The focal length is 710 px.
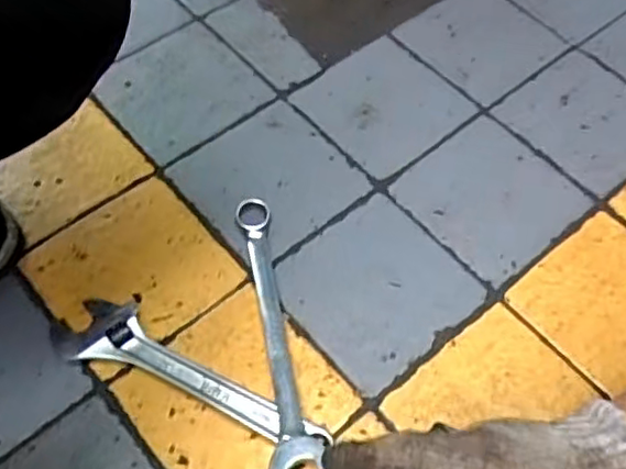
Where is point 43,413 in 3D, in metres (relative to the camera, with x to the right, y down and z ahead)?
(-0.209, 0.139, 0.565)

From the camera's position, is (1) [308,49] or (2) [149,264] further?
(1) [308,49]

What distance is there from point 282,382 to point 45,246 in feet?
0.82

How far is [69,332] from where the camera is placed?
59.5 centimetres

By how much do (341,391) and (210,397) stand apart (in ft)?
0.34

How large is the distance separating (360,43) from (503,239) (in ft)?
0.95

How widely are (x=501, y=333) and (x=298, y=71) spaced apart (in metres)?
0.35

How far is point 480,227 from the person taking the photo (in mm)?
658

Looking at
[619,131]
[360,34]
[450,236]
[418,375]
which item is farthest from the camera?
[360,34]

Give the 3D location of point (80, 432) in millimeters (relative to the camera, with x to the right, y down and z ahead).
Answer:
(-178, 152, 556)

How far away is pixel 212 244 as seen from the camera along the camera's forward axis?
0.65m

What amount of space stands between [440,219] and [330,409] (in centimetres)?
20.8

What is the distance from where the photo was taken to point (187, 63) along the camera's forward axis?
0.75m

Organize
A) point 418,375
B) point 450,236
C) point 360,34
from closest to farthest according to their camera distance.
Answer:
point 418,375, point 450,236, point 360,34

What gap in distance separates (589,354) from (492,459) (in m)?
0.36

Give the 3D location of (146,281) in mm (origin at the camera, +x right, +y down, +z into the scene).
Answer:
(-145, 41, 626)

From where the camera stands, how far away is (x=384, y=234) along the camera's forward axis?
0.65 meters

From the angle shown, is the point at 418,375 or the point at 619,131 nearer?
the point at 418,375

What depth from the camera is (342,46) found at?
0.78 meters

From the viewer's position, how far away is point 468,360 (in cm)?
59.3

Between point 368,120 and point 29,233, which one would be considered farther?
point 368,120

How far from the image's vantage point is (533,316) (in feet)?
2.00

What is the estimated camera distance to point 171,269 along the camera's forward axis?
2.077 feet
